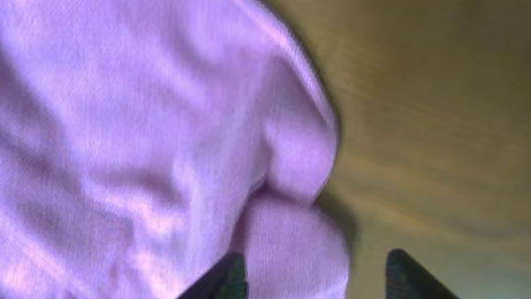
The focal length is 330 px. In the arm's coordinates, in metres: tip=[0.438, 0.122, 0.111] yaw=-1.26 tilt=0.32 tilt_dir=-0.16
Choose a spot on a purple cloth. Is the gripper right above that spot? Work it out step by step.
Purple cloth: pixel (165, 126)
Spot straight below the gripper: (284, 180)
Offset right in the picture ≈ -0.072 m
Offset up in the picture ≈ 0.036 m
Picture right, in the arm's axes = (cos(yaw), sin(yaw)) = (cos(-1.26), sin(-1.26)) = (0.306, -0.952)
Picture up, in the arm's axes = (-sin(yaw), cos(yaw)) = (0.952, 0.306)
Move = offset right × picture right + offset up × picture up = -0.072 × (0.306, -0.952) + 0.036 × (0.952, 0.306) = (0.012, 0.080) m
Target = tip + move = (0.438, 0.122) + (0.012, 0.080) = (0.450, 0.202) m
Distance to move = √(0.012² + 0.080²) = 0.081 m
Lined up (within 0.02 m)? 0.081 ≥ 0.02, so no
